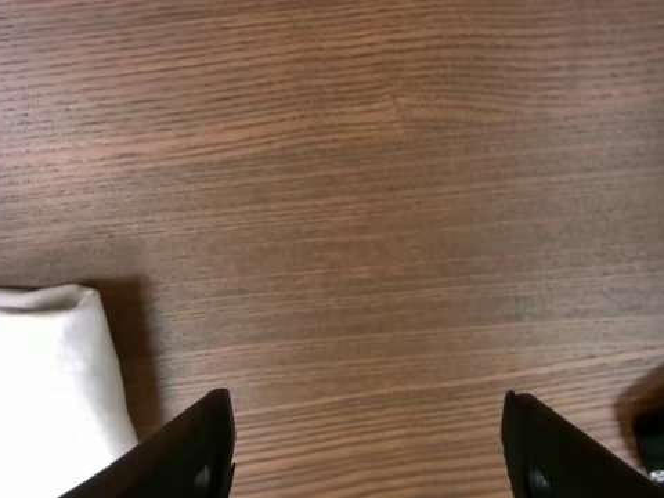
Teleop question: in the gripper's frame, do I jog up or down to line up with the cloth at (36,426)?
down
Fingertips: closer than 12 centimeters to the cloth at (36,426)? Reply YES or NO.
NO
